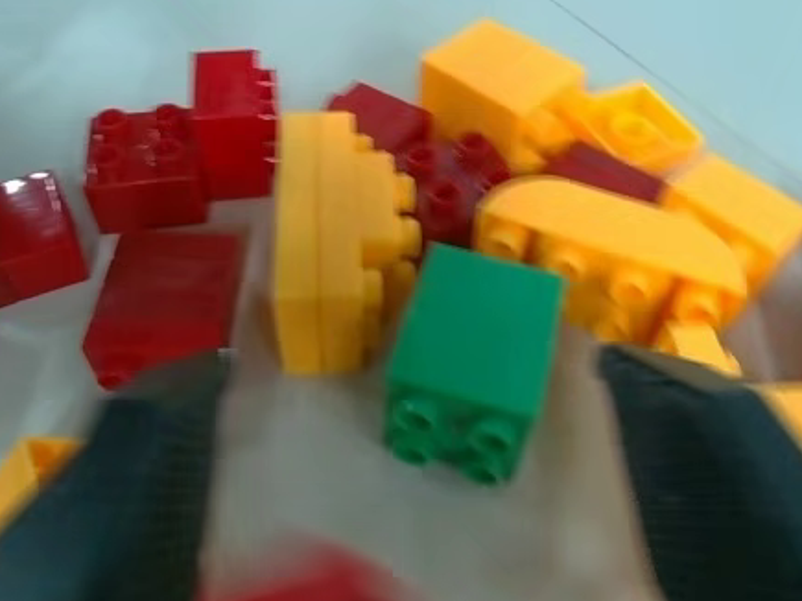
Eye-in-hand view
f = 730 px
Query: Roughly how long would you say the green block at (469, 367) is, in cm?
Result: 4.5
Query: I'm wondering whether the green block at (469, 367) is less wide than 5 cm. Write 1 for yes and 0 for no.
Result: 1
Query: Tell me how far into the scene the green block at (469, 367) sits, measured from the camera. Measure in cm.
Result: 14.3
